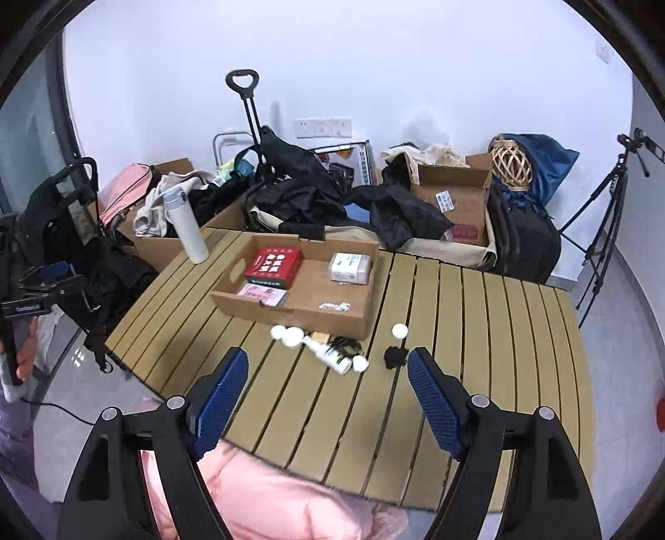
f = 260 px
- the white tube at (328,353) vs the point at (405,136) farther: point at (405,136)
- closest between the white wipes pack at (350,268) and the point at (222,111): white wipes pack at (350,268)
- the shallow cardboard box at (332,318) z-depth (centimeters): 42.3
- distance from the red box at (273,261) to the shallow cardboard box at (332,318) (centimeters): 23.7
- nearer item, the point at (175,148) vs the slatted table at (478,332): slatted table at (478,332)
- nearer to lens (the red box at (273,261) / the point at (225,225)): red box at (273,261)
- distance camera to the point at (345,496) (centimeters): 26.6
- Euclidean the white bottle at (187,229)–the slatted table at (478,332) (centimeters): 72.7
